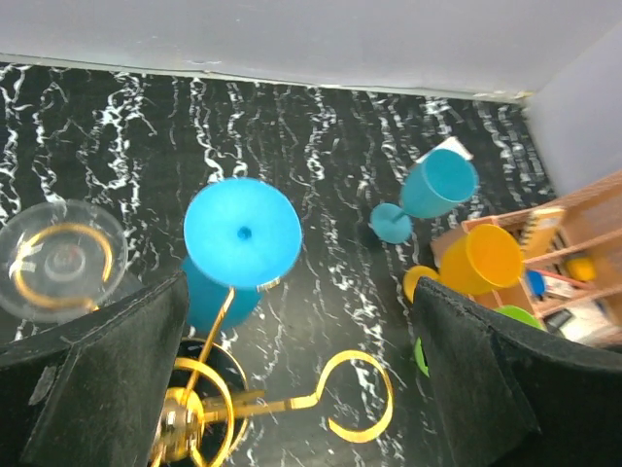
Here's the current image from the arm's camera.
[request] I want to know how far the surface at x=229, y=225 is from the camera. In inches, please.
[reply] 9.5 in
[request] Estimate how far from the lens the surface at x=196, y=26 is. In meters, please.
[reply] 0.598 m
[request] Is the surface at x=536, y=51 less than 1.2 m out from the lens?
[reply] yes
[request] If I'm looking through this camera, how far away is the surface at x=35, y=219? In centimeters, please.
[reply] 21.2 cm
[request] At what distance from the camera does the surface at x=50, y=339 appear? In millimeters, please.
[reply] 84 mm
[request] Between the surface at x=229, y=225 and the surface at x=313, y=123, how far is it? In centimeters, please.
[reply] 48.9 cm
